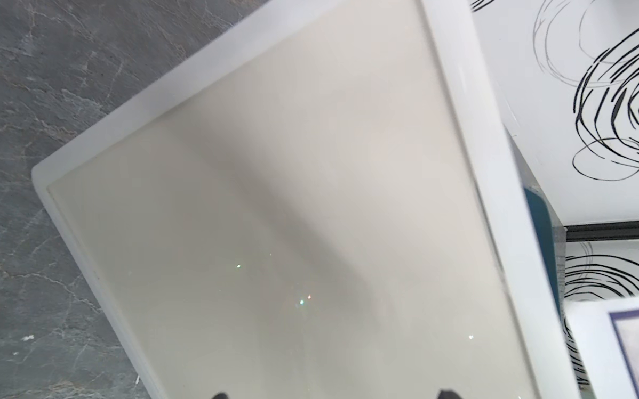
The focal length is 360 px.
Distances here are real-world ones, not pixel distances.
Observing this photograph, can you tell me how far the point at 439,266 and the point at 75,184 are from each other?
17.6 centimetres

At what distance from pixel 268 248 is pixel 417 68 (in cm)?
8.2

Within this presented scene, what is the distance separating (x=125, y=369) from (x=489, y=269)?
21.0 cm

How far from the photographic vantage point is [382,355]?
13.3 cm

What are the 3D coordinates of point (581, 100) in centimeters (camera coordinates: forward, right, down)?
(61.9, 47.0, -16.7)

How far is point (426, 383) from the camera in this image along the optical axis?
0.423 ft

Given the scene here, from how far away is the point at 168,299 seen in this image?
0.590 feet

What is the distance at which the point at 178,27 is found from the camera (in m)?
0.260

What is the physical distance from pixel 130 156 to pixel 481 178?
0.140 m

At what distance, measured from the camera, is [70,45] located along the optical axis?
0.215m

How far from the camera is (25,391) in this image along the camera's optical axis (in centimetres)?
18.6

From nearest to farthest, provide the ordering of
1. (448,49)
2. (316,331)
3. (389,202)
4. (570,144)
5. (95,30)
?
1. (448,49)
2. (389,202)
3. (316,331)
4. (95,30)
5. (570,144)

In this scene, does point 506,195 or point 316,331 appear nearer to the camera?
point 506,195

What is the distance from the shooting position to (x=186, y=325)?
0.592ft

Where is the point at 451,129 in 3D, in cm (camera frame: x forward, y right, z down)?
(9.7, 3.7, -1.8)

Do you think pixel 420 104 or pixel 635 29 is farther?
pixel 635 29

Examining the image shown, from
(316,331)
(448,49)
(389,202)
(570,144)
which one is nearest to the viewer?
(448,49)

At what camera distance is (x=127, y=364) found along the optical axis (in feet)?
0.706

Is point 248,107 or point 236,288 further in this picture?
point 236,288

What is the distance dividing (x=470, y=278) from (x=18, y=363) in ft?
0.714

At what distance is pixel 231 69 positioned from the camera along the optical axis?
0.401 ft

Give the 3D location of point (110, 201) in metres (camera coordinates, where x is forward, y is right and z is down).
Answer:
(0.174, -0.099, 0.001)

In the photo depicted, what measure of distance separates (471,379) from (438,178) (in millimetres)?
67
